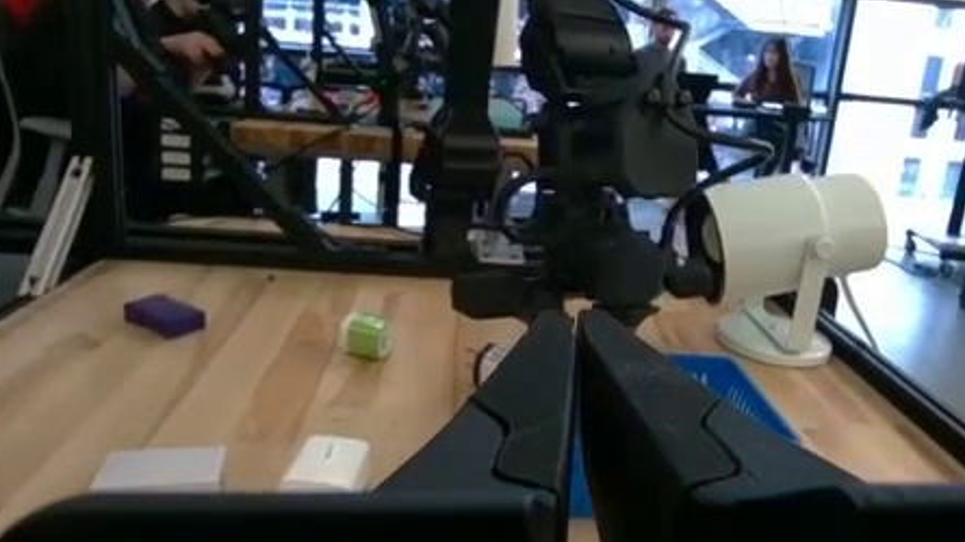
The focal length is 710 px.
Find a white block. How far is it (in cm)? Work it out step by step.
Position in the image: (155, 469)
Endpoints: (100, 469), (222, 469)
Apparent size = 222 - 100 = 122 px
True size: about 6.5 cm
Depth = focal length * true size / apparent size = 710 * 6.5 / 122 = 37.8 cm
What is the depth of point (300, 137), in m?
1.71
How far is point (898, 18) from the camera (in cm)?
398.2
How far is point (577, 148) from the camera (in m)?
0.46
